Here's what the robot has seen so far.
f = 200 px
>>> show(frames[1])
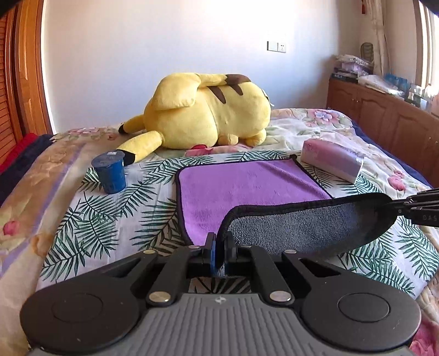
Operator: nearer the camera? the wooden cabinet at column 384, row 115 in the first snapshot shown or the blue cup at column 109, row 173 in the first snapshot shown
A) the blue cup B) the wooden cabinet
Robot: A) the blue cup
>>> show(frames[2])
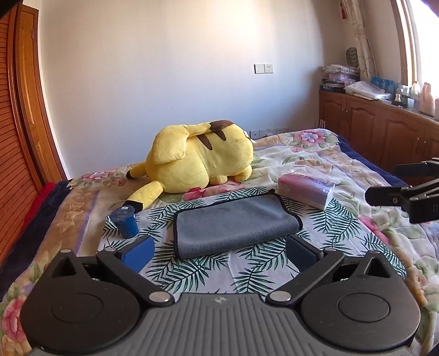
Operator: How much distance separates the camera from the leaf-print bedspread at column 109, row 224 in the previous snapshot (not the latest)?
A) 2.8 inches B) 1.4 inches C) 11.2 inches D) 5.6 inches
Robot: C) 11.2 inches
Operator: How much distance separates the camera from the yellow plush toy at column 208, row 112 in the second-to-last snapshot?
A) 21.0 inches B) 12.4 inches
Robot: A) 21.0 inches
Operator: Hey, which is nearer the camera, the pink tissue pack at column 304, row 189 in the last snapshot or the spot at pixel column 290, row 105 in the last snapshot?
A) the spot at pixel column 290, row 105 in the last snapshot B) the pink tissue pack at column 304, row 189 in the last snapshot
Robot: B) the pink tissue pack at column 304, row 189 in the last snapshot
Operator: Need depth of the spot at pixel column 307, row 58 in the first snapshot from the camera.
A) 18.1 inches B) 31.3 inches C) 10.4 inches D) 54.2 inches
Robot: D) 54.2 inches
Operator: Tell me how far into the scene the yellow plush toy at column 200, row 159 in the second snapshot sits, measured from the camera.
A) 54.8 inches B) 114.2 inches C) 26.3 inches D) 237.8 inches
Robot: C) 26.3 inches
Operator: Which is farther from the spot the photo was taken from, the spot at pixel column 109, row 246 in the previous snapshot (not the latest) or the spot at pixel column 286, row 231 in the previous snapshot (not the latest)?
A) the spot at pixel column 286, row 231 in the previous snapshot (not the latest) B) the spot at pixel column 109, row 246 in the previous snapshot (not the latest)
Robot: B) the spot at pixel column 109, row 246 in the previous snapshot (not the latest)
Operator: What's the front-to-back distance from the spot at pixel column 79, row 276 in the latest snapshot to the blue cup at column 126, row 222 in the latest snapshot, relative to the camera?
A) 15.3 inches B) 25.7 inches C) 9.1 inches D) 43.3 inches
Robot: A) 15.3 inches
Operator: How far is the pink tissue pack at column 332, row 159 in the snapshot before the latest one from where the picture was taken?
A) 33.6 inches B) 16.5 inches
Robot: B) 16.5 inches
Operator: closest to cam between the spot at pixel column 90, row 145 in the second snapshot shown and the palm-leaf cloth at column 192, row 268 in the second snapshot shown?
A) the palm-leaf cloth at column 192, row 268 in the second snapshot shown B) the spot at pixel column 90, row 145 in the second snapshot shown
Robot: A) the palm-leaf cloth at column 192, row 268 in the second snapshot shown
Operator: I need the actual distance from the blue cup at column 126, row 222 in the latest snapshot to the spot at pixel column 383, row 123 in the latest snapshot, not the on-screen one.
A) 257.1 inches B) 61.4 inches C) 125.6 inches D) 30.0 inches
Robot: B) 61.4 inches
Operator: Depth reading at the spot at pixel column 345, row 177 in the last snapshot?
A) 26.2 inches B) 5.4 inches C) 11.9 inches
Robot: A) 26.2 inches
